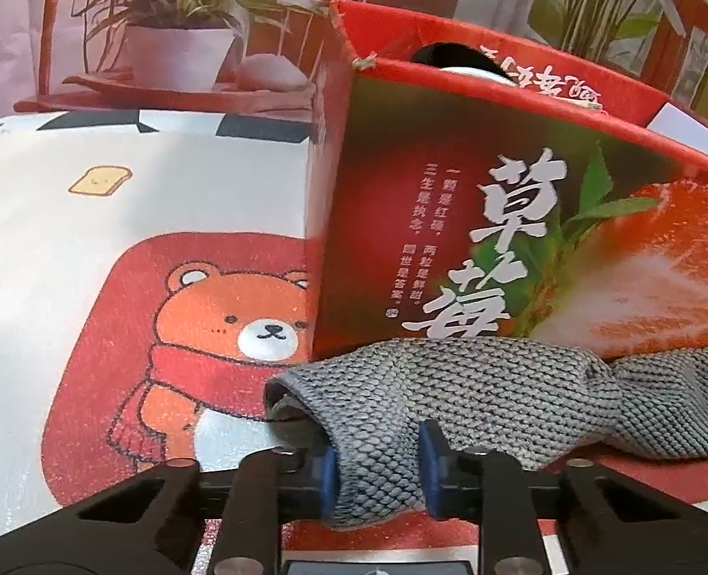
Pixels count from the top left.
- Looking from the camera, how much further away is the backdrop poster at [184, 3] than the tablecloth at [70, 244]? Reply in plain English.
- Close to 8.7 inches.
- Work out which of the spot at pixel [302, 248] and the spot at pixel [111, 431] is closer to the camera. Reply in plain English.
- The spot at pixel [111, 431], by the look of it.
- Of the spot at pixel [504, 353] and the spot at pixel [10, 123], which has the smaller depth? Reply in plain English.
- The spot at pixel [504, 353], I think.
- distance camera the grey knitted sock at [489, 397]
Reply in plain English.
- It's roughly 5.9 inches from the lens.
